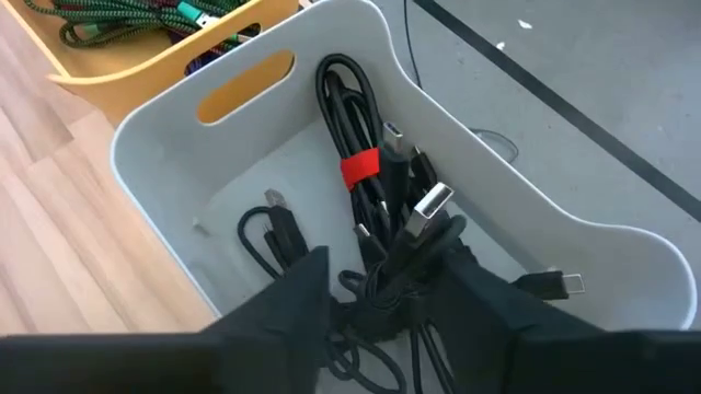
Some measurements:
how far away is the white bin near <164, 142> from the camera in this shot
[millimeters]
~159 mm.
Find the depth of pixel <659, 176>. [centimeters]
~122.6 cm.
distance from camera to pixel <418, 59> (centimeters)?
~137.0 cm.
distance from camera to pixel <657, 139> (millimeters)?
~1284 mm.
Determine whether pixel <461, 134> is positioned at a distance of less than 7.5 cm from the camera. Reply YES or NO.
NO.
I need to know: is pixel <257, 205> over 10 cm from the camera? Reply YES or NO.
YES.
